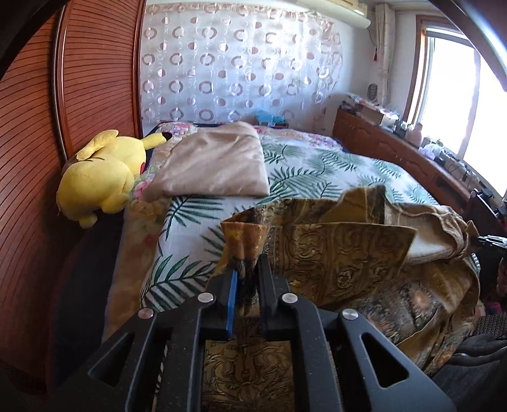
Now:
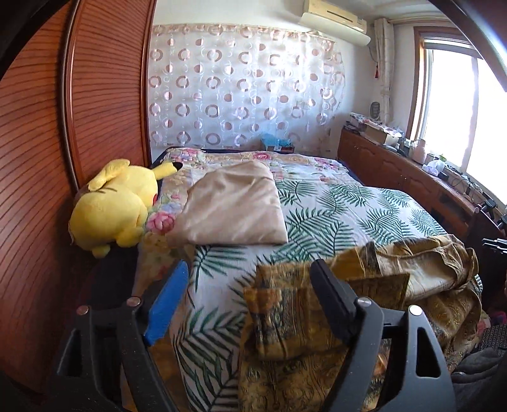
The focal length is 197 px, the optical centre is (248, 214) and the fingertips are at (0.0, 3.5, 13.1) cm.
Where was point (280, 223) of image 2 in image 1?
[262, 176]
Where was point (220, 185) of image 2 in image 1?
[203, 142]
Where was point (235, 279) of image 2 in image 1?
[210, 228]
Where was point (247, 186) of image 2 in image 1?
[230, 143]
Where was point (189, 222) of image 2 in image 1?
[166, 174]
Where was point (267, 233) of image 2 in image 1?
[247, 185]
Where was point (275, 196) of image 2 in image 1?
[259, 152]
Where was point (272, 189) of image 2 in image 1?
[256, 147]
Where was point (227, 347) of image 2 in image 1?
[192, 298]
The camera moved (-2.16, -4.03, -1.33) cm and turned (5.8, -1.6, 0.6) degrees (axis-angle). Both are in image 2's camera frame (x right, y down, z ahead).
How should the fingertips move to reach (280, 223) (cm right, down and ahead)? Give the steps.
In image 1: (262, 176)
Lens distortion: small
Corrected for the turn = (262, 176) rotated by (-5.8, 1.6, -0.6) degrees = (267, 196)
Shift in y = 196 - 223 = -27 px
Pixels from centre = 196 - 214 = -18 px
Depth = (focal length * move down - pixels from centre * move ahead) / shift = (197 * (-4.03) - (-18) * (-1.33)) / (-27) = (-793.91 - 23.94) / (-27) = -817.85 / (-27) = 30.3 cm
Right of the camera = (x - centre x) * depth / focal length = (280 - 248) * 30.3 / 197 = 4.9 cm
Down from the camera = (y - centre y) * depth / focal length = (223 - 214) * 30.3 / 197 = 1.4 cm
Offset = (right, down, depth) - fingertips = (4.9, 1.4, 30.3) - (0.0, 3.5, 13.1) = (4.9, -2.1, 17.2) cm
Would the fingertips close on that exact spot? no
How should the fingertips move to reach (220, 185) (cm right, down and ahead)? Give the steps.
In image 1: (203, 142)
Lens distortion: too large to triangulate
Estimated depth ~ 35.3 cm
Right of the camera = (x - centre x) * depth / focal length = (220 - 248) * 35.3 / 197 = -5.0 cm
Down from the camera = (y - centre y) * depth / focal length = (185 - 214) * 35.3 / 197 = -5.2 cm
Offset = (right, down, depth) - fingertips = (-5.0, -5.2, 35.3) - (0.0, 3.5, 13.1) = (-5.0, -8.7, 22.2) cm
Would the fingertips close on that exact spot? no
